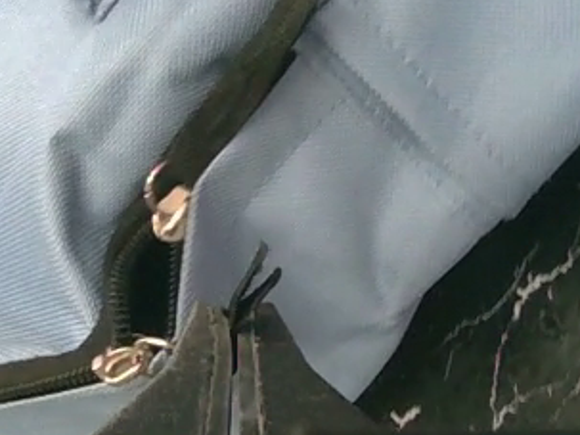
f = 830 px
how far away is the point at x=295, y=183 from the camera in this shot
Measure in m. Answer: 0.187m
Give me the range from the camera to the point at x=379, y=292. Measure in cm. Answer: 20.2cm
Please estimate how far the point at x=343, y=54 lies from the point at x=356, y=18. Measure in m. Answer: 0.008m
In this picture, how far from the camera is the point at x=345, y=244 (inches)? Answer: 7.6in
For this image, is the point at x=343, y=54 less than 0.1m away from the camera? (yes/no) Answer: No
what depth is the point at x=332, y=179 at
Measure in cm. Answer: 18.8cm
